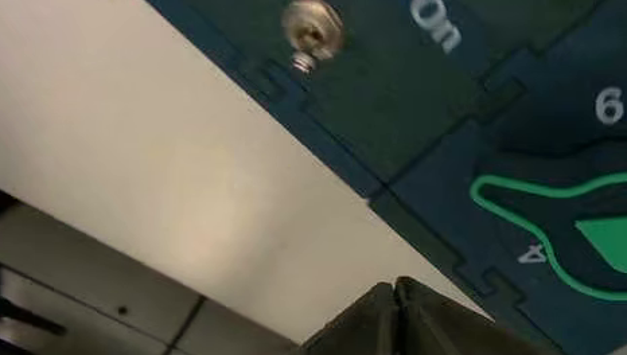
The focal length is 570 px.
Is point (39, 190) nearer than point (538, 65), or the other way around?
point (538, 65)

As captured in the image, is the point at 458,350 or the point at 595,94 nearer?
the point at 458,350

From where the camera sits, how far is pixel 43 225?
1.872 feet

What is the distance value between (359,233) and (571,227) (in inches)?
6.38

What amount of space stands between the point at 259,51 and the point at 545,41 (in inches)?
3.28

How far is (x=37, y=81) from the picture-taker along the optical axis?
12.74 inches

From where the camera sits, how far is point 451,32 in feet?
0.514

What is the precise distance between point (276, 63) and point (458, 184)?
0.068 metres

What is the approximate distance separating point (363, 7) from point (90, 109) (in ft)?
0.683

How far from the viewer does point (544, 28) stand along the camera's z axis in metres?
0.148

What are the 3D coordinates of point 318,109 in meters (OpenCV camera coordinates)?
(0.002, -0.021, 0.181)

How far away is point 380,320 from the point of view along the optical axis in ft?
0.352

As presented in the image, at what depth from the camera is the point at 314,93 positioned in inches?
7.04

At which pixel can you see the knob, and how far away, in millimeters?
(606, 234), 148 millimeters

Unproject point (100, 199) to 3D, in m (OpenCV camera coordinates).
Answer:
(-0.126, 0.014, 0.353)

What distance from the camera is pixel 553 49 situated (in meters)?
0.150

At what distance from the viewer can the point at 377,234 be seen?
302 mm

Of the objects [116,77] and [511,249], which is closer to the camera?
[511,249]
